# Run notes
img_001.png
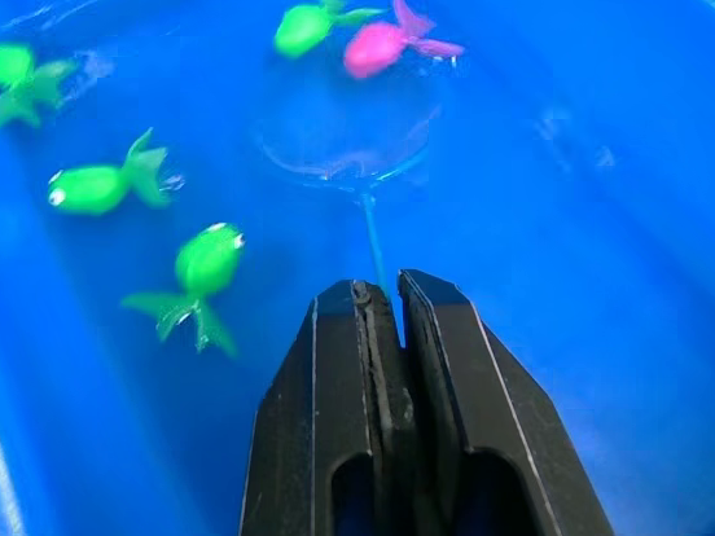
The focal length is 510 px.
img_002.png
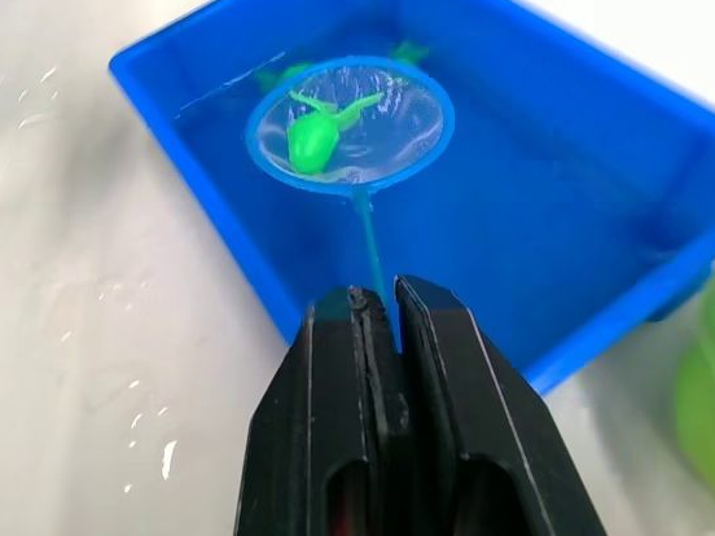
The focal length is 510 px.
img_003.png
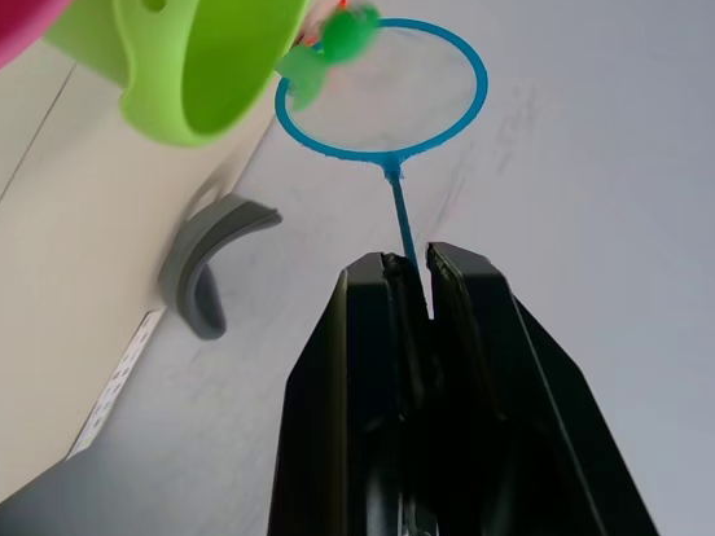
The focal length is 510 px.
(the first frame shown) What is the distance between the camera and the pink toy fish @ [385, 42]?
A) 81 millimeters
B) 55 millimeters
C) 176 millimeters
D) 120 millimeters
C
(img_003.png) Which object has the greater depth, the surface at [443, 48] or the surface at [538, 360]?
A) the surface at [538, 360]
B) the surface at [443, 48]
B
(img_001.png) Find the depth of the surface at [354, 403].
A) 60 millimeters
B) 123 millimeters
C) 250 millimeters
A
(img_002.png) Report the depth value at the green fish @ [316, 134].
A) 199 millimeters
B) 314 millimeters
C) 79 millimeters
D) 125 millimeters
A
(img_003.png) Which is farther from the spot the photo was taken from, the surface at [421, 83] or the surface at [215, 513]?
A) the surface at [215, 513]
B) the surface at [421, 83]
A
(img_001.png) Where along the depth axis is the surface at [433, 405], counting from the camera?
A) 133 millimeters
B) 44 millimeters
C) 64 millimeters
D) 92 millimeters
C
